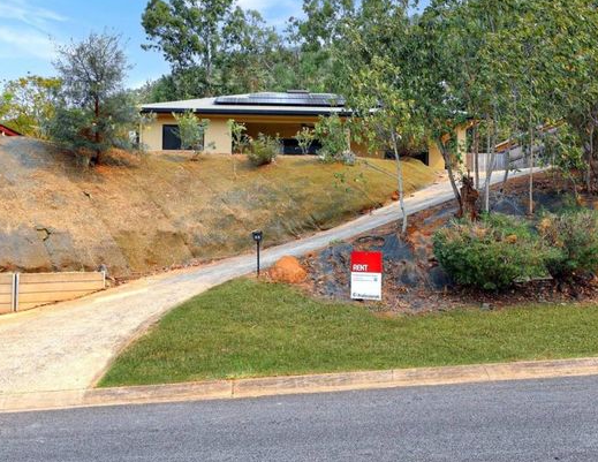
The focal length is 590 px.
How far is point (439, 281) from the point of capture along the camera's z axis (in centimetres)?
1118

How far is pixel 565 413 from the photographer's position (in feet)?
19.0

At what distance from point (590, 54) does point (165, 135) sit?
1893 cm

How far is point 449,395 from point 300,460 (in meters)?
2.39

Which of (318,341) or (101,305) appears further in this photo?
(101,305)

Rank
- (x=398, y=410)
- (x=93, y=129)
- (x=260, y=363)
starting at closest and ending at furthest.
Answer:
(x=398, y=410) < (x=260, y=363) < (x=93, y=129)

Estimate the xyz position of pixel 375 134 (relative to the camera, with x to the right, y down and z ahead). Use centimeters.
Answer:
(166, -211, 1281)

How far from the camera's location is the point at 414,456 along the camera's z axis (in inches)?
191

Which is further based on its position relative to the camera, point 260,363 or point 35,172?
point 35,172

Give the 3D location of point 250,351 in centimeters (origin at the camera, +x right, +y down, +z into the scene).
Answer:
(-69, 172, 838)

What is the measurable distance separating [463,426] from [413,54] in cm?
952

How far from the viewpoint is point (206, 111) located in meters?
25.3

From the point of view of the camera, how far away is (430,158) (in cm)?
2684

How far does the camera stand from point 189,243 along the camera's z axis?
605 inches

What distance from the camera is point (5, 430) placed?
6122 mm

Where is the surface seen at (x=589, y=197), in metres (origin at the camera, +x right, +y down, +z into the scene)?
(6.82, -0.78, 13.78)

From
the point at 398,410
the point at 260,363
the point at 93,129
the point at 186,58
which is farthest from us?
the point at 186,58

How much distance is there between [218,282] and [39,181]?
6.37 m

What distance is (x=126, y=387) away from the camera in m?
7.37

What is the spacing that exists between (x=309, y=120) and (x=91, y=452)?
2149 cm

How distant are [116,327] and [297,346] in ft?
10.7

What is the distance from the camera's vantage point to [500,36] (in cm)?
1123

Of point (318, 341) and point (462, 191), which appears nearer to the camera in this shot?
point (318, 341)
